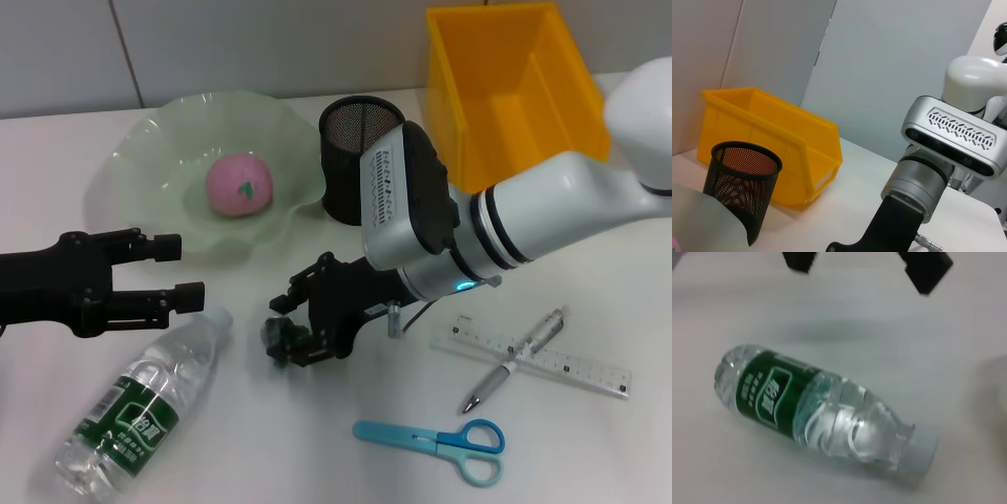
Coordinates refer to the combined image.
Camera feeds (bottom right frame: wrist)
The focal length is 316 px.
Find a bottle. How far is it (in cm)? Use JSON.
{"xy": [824, 409], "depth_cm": 22.3}
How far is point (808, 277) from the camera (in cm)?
50.3
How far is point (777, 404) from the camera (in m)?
0.23
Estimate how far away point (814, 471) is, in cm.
24.2
